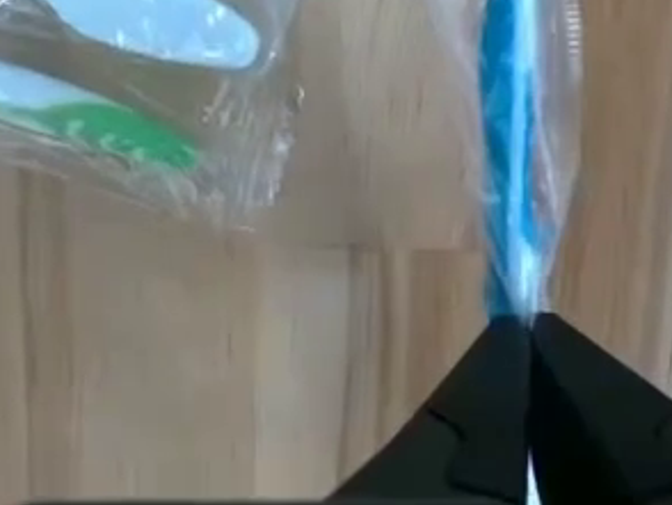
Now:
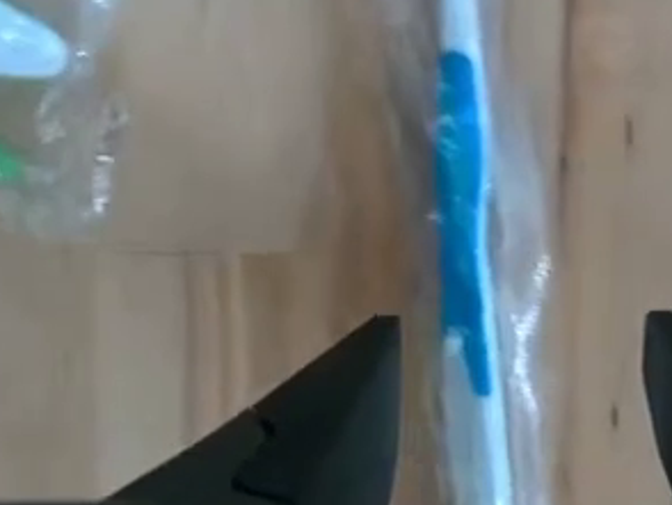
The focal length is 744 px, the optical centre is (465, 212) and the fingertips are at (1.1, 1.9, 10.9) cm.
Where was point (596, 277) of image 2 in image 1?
out of view
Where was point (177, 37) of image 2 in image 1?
[357, 30]
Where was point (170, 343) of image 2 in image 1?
[331, 339]
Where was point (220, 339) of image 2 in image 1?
[381, 336]
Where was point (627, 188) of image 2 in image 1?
out of view
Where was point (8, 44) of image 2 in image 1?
[205, 34]
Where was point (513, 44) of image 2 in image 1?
out of view
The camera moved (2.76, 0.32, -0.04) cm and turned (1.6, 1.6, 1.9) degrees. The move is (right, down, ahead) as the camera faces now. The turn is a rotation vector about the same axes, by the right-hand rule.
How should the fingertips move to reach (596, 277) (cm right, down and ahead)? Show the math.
In image 1: out of view, so can't triangulate
Depth: about 14.4 cm
Right of the camera = (x - centre x) * depth / focal length = (596 - 465) * 14.4 / 744 = 2.5 cm
Down from the camera = (y - centre y) * depth / focal length = (277 - 212) * 14.4 / 744 = 1.3 cm
From the fingertips = (right, down, depth) - fingertips = (2.5, 1.3, 14.4) - (1.1, 1.9, 10.9) = (1.4, -0.6, 3.5) cm
Would closing now pinch that exact spot? no
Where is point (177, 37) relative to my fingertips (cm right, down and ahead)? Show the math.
In image 1: (357, 30)
Lens distortion: small
Without the rotation = (357, 30) rotated by (-1.6, -1.6, -1.9) degrees = (331, 55)
Parallax in x = 331 - 177 = 154 px
Pixels from centre = 331 - 465 = -134 px
Depth = (focal length * move right - pixels from centre * move ahead) / parallax = (744 * 2.76 - (-134) * (-0.04)) / 154 = (2053.44 - 5.36) / 154 = 2048.08 / 154 = 13.3 cm
Right of the camera = (x - centre x) * depth / focal length = (177 - 465) * 13.3 / 744 = -5.1 cm
Down from the camera = (y - centre y) * depth / focal length = (37 - 212) * 13.3 / 744 = -3.1 cm
From the fingertips = (right, down, depth) - fingertips = (-5.1, -3.1, 13.3) - (1.1, 1.9, 10.9) = (-6.2, -5.0, 2.4) cm
Would closing now pinch that exact spot? no
